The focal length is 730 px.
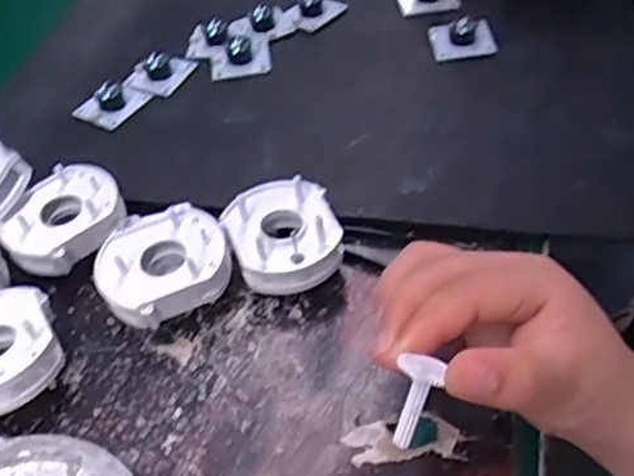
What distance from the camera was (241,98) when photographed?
534 millimetres

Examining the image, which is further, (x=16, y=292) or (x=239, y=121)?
(x=239, y=121)

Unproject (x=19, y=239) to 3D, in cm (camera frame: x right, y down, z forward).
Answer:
(-17.3, 0.1, 41.7)

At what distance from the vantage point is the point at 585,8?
1.955 feet

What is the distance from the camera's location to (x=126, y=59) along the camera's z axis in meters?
0.569

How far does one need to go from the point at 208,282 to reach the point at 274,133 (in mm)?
160

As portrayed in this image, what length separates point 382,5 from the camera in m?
0.637

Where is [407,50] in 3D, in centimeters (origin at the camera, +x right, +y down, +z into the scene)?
(7.0, -14.6, 57.1)

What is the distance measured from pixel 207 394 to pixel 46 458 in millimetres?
83

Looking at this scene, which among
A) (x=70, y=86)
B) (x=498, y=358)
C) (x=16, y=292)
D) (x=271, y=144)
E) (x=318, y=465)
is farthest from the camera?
(x=70, y=86)

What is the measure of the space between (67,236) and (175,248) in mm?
65

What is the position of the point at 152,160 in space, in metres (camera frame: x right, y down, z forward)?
(-0.115, -0.055, 0.506)

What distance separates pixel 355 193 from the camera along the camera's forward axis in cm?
45.7

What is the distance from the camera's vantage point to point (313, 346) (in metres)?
0.384

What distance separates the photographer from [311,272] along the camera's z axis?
398 millimetres

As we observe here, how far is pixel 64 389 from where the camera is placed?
0.380 metres

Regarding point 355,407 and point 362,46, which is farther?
point 362,46

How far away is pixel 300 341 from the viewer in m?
0.386

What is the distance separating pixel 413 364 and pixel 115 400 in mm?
188

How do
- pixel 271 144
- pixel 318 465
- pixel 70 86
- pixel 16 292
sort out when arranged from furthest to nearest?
pixel 70 86 → pixel 271 144 → pixel 16 292 → pixel 318 465

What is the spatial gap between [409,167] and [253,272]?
0.138 meters

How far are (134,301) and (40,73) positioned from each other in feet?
0.897
